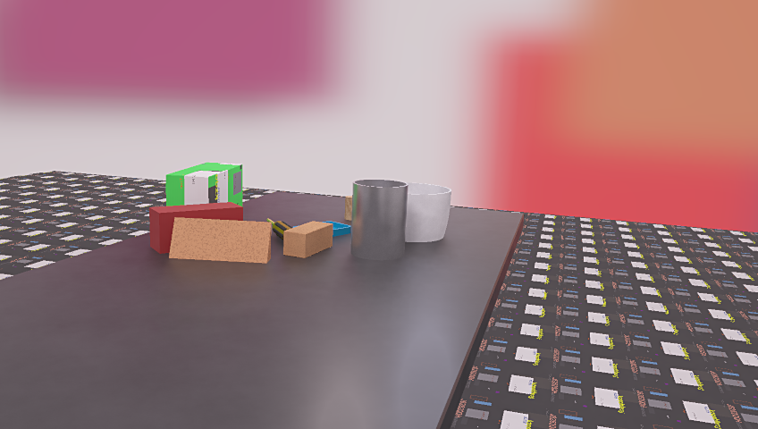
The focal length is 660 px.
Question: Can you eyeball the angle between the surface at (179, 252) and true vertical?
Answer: 26 degrees.

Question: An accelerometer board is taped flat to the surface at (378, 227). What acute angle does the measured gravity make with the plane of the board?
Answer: 0 degrees.

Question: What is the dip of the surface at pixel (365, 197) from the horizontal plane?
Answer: 90 degrees.

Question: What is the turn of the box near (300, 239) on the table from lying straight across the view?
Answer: 67 degrees.

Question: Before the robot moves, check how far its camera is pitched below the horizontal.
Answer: 11 degrees.

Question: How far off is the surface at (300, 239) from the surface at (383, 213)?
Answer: 118 millimeters.

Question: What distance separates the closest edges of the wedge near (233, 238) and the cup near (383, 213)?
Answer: 114 millimeters.

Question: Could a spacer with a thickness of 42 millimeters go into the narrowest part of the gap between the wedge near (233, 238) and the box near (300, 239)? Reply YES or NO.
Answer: NO.

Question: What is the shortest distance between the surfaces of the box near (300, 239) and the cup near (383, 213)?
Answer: 35 millimeters.

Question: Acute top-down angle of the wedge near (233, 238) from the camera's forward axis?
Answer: 88 degrees.

